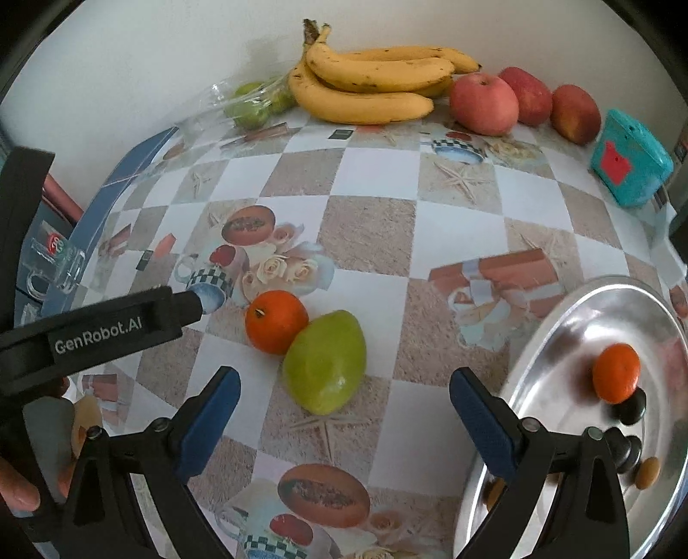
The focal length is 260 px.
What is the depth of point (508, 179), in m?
0.173
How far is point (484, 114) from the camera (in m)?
0.173
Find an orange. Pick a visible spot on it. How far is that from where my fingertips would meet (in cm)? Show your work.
Where the fingertips would meet: pixel (344, 368), depth ≈ 12.9 cm
Orange: pixel (276, 320), depth ≈ 13.2 cm
Ahead = object depth - fingertip depth = 13.2 - 12.9 = 0.3 cm
Right of the fingertips ≈ -3.5 cm
Down from the fingertips ≈ -2.4 cm
Distance = √(ahead² + right² + down²) = √(0.3² + (-3.5)² + (-2.4)²) = 4.3 cm
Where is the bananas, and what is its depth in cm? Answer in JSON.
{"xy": [370, 86], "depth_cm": 19.8}
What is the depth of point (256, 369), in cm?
15.3
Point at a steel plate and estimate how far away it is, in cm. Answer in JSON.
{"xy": [559, 310], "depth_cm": 9.9}
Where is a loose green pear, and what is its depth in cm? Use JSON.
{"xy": [326, 361], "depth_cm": 11.5}
